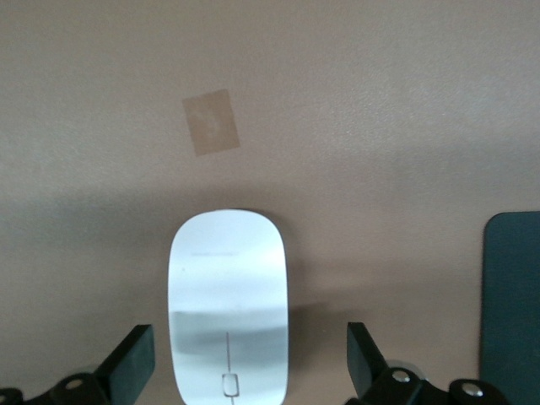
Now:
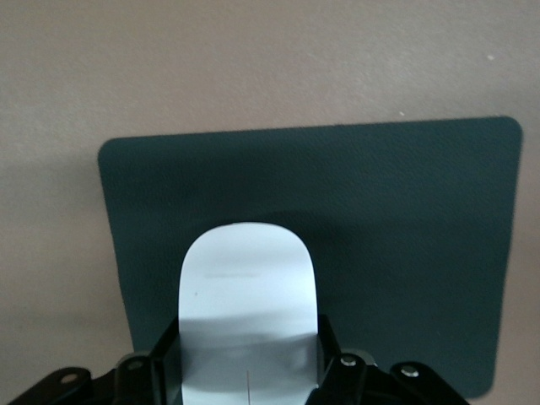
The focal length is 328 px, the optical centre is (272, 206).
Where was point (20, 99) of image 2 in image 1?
[426, 179]
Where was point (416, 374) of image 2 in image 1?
on the gripper
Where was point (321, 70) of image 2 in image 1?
out of view
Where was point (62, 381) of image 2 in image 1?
on the gripper
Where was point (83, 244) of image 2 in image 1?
[453, 315]
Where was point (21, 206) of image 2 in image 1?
[402, 277]
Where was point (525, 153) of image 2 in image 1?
out of view
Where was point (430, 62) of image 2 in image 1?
out of view
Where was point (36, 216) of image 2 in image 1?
[414, 287]
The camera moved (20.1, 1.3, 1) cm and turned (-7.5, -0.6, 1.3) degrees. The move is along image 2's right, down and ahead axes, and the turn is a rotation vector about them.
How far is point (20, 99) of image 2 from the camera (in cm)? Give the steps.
Same point in image 1: (426, 179)
Lens distortion: small
Corrected for the turn = (426, 179) rotated by (7.5, 0.6, -1.3) degrees = (432, 131)
Disparity in x = 432 - 20 = 412 px
Pixels from centre = 432 - 272 = 160 px
Depth = (focal length * move right - pixels from centre * move ahead) / disparity = (328 * 20.1 - 160 * 1) / 412 = (6592.8 - 160) / 412 = 6432.8 / 412 = 15.6 cm
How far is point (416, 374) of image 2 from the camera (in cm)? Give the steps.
Same point in image 1: it moves with the camera, so can't triangulate
Depth: about 10.2 cm
